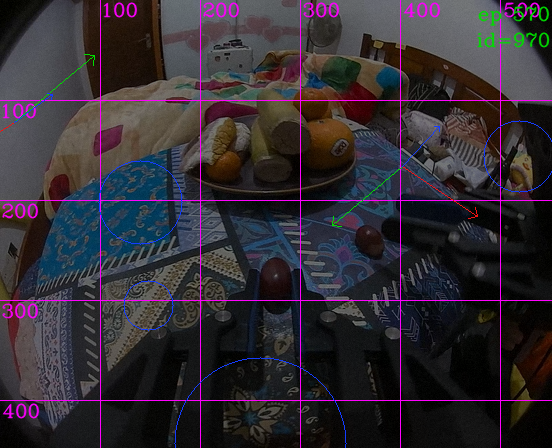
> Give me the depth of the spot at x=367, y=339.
About 66 millimetres.
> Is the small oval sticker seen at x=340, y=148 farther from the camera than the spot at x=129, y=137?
no
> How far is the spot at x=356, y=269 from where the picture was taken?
I'd estimate 138 millimetres.
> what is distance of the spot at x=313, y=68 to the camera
That's 642 millimetres.
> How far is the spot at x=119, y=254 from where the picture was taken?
Somewhere near 143 millimetres.
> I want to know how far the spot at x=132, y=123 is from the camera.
Depth: 389 millimetres.
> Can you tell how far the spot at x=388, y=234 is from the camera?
The camera is 123 millimetres from the spot at x=388, y=234.
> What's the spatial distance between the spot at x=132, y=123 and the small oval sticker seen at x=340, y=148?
About 496 millimetres.
